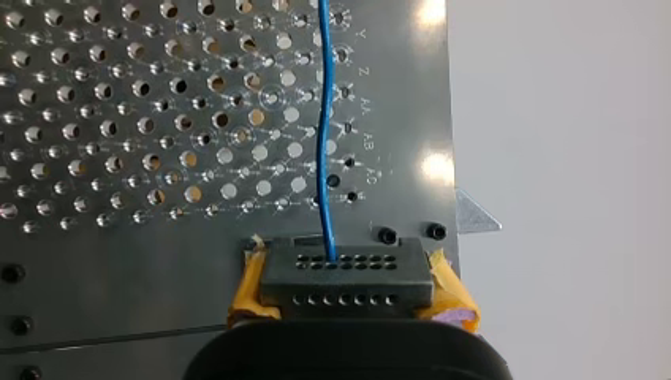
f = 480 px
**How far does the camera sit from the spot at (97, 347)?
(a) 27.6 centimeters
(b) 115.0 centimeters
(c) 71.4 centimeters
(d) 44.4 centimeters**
(a)

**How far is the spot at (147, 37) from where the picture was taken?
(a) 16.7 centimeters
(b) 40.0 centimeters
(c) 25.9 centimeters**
(c)

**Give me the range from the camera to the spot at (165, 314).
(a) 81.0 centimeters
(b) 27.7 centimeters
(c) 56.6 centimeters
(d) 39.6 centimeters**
(b)

